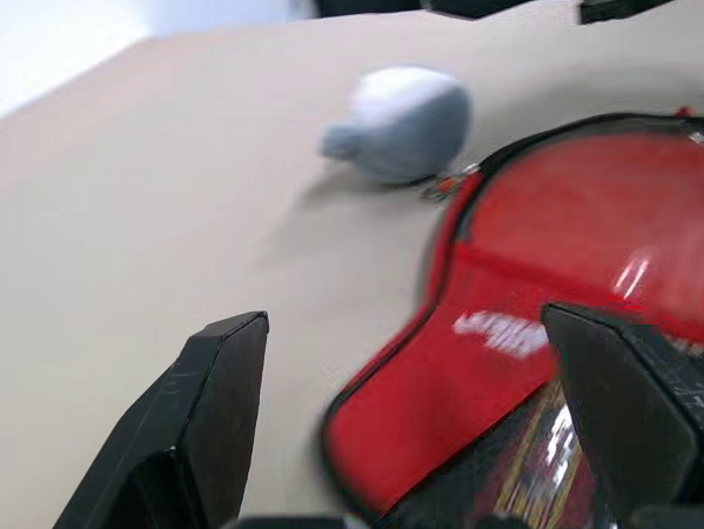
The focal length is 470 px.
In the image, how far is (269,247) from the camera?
10.46 inches

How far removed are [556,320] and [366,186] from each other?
8.10 inches

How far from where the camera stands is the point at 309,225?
0.276m

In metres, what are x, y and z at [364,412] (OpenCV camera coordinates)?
(0.004, 0.051, 0.159)

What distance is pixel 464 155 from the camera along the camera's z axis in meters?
0.297

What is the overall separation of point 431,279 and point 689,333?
9.6cm

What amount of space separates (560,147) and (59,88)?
24.90 inches

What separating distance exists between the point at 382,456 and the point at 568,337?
7.7 cm

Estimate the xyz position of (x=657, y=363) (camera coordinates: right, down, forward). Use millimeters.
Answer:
(46, 15, 68)

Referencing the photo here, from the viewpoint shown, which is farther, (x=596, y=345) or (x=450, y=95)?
(x=450, y=95)

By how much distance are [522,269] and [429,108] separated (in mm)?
107

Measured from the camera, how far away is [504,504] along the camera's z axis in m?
0.128

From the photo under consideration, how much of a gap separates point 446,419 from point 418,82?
0.591 feet

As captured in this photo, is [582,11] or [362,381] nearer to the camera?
[362,381]

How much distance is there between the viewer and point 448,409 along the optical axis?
6.04 inches

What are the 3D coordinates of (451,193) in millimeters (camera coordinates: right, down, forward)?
(58, -41, 267)

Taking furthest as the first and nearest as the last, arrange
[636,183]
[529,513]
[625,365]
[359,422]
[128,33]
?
[128,33], [636,183], [359,422], [529,513], [625,365]

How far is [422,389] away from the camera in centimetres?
16.1

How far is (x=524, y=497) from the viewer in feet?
0.421

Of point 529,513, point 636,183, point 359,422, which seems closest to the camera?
point 529,513

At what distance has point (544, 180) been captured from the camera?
0.239 m

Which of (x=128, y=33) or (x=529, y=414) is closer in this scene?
(x=529, y=414)

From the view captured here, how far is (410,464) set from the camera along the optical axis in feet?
0.465
